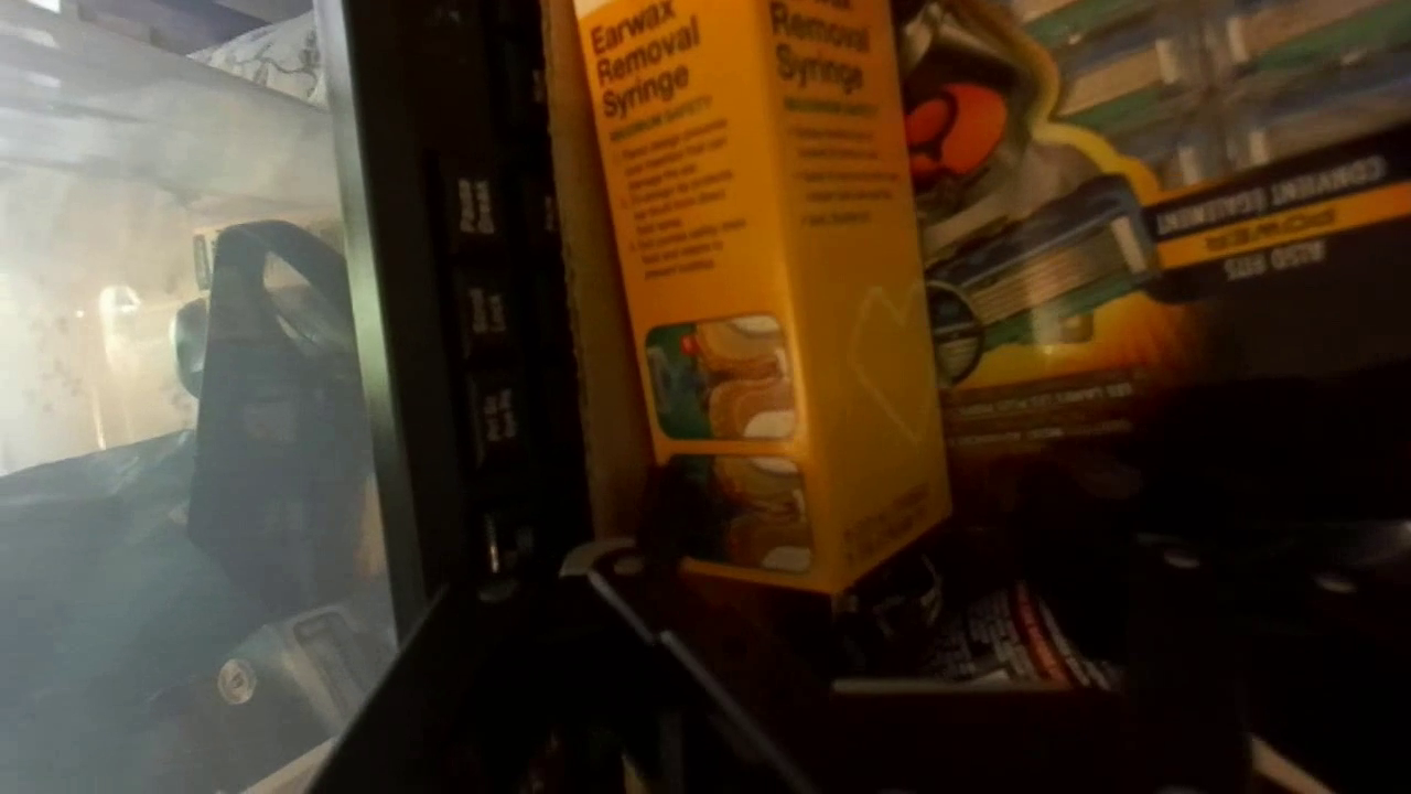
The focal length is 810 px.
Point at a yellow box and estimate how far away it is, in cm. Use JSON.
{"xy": [746, 95], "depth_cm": 13.0}
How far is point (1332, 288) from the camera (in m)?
0.123
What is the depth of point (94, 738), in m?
0.252
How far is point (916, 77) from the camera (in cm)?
15.6
